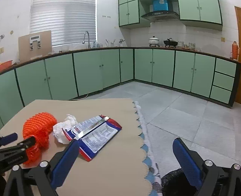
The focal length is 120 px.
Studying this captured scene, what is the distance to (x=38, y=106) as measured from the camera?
0.469 m

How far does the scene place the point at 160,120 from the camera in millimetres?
1183

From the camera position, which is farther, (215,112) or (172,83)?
(172,83)

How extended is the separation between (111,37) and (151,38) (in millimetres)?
962

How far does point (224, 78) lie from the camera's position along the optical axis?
4.134 feet

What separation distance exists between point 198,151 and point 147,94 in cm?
126.0

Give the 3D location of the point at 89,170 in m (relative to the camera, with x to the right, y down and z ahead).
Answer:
(-0.060, 0.135, 0.182)

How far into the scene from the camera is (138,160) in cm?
19.9

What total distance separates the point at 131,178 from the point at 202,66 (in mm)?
1974

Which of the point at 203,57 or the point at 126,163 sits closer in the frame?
the point at 126,163

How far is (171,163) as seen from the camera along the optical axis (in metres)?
0.675

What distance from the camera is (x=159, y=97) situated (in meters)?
1.760

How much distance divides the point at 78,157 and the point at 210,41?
2657 mm

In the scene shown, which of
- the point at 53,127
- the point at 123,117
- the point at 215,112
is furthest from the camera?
the point at 215,112

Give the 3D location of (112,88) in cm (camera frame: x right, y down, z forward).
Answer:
(-14.5, -17.6, 222.7)

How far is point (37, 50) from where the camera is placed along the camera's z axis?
4.202 ft

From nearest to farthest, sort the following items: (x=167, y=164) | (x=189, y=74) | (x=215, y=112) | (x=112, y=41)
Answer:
(x=167, y=164) → (x=215, y=112) → (x=189, y=74) → (x=112, y=41)

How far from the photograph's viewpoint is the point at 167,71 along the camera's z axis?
200.5cm

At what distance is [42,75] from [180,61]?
2163mm

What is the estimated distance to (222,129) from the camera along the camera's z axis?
0.888 metres

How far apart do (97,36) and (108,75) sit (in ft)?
3.305

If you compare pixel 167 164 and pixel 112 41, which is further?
pixel 112 41

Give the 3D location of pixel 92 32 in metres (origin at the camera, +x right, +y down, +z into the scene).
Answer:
(-0.612, -1.409, 2.182)
